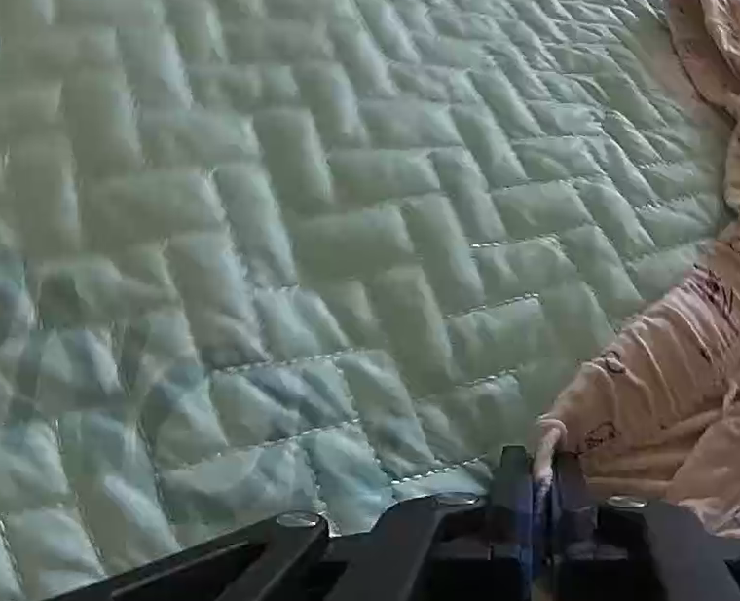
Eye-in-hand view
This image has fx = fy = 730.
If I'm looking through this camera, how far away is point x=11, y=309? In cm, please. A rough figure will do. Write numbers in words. Twelve centimetres
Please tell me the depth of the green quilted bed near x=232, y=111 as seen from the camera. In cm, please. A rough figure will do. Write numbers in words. Seventeen centimetres
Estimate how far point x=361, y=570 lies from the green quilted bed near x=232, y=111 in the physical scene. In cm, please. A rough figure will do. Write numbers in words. Twelve centimetres
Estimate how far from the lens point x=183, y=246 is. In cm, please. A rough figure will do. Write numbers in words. Fourteen centimetres
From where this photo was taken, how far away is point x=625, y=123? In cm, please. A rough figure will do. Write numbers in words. Twenty-three centimetres
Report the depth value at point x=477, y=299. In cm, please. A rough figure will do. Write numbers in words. Seventeen centimetres
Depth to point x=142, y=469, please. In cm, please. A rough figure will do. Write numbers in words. Twelve centimetres
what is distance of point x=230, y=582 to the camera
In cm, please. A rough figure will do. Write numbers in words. Eight centimetres
